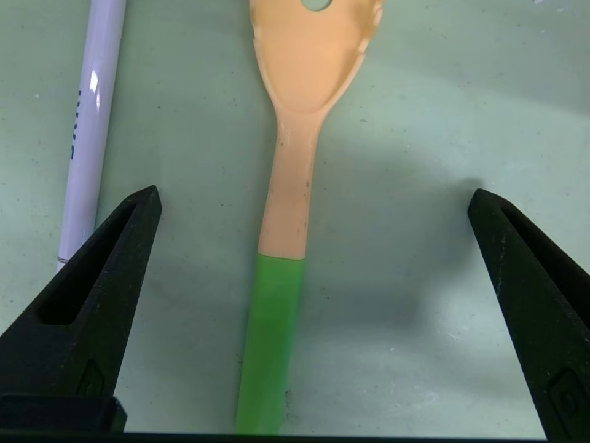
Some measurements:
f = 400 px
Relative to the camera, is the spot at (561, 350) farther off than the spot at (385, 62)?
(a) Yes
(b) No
b
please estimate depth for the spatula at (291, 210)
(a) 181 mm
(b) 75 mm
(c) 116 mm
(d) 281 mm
c
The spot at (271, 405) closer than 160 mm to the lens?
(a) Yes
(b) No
a
